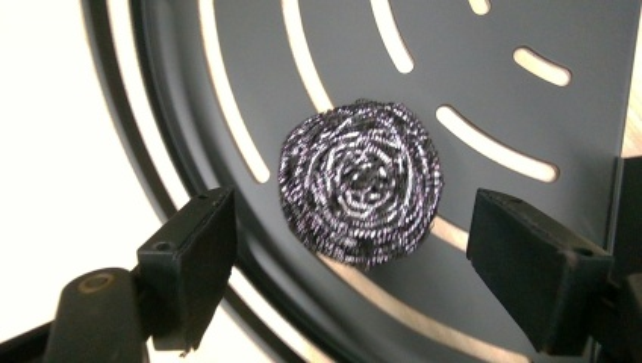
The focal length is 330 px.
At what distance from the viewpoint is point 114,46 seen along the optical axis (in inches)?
6.37

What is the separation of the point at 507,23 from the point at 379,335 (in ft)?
0.485

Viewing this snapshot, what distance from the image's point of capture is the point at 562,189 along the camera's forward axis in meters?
0.139

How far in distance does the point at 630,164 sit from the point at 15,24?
0.292m

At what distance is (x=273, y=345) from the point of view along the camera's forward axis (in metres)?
0.152

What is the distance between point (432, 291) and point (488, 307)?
0.025m

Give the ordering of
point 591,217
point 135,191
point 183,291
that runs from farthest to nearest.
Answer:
point 135,191
point 591,217
point 183,291

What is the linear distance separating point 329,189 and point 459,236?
7.0 cm

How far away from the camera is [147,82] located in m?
0.159

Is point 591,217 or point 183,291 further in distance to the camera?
point 591,217

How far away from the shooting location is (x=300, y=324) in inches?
5.94

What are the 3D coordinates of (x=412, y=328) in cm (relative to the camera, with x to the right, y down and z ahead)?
(4.1, 6.6, 14.5)

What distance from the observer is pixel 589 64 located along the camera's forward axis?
0.451 feet

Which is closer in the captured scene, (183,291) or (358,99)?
(183,291)

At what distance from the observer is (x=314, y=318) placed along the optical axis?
0.492 ft

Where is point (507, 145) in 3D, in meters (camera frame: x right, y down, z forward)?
(0.081, -0.015, 0.141)

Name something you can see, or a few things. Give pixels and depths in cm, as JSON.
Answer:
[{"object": "tray floor", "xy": [530, 83], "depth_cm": 14.0}]

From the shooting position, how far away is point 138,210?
160 millimetres
